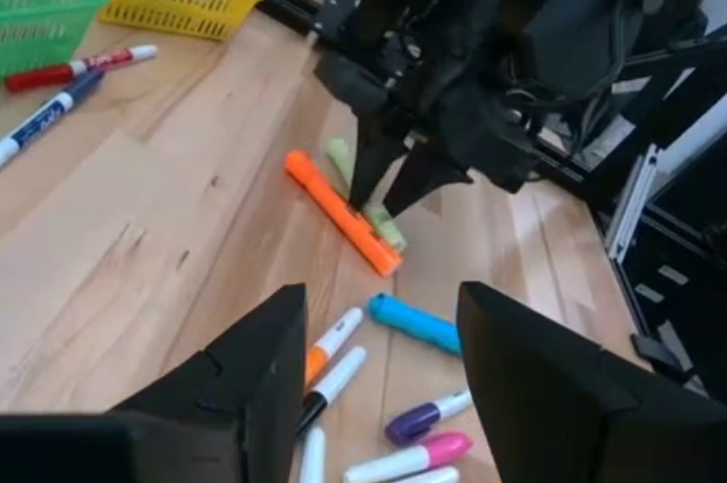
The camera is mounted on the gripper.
Nudge the pink marker @ (443, 447) a little rightward in the picture: are the blue marker @ (78, 91) and the pink marker @ (443, 447) then further apart or closer together?
Answer:
further apart
If a loop walks image rows from top to bottom, which of the pink marker @ (443, 447) or the blue marker @ (78, 91) does it hit last?
Answer:
the pink marker
Sweeping the pink marker @ (443, 447) farther from the blue marker @ (78, 91): fingers go on which side of the pink marker @ (443, 447), left or right, in the camera view?
Answer:
left
Suppose the wrist-camera picture is spun 180 degrees. Of the blue marker @ (78, 91) or the pink marker @ (443, 447), which ends up closer to the image's top?
Answer:
the pink marker
